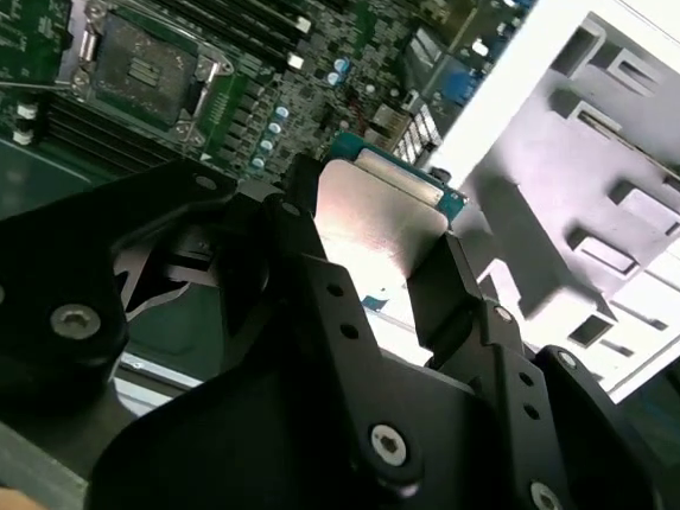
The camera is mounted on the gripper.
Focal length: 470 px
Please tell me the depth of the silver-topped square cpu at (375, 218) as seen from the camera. I'd say 14.3 cm.
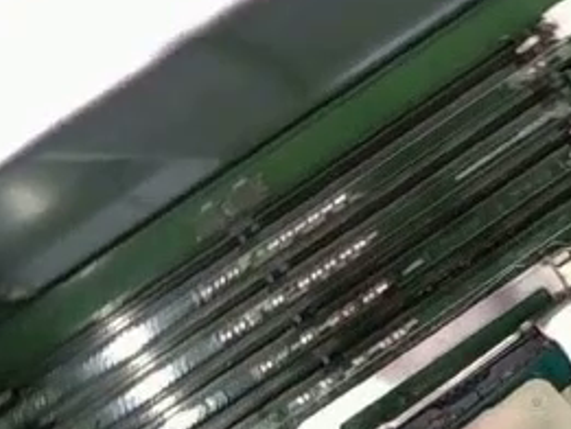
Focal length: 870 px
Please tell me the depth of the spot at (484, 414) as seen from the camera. I'd say 17.5 cm.
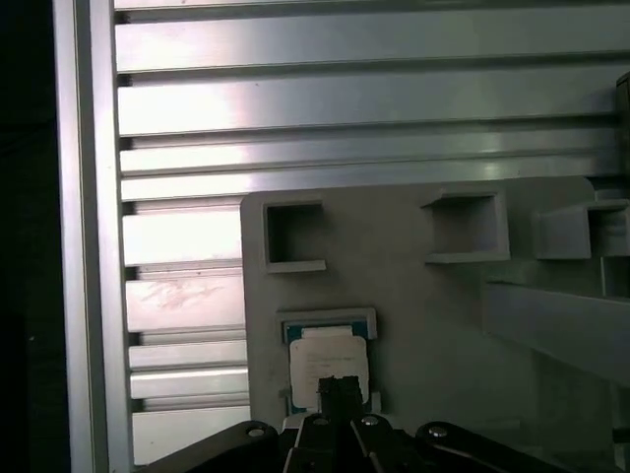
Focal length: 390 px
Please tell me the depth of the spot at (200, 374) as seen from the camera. I'd say 23.6 cm.
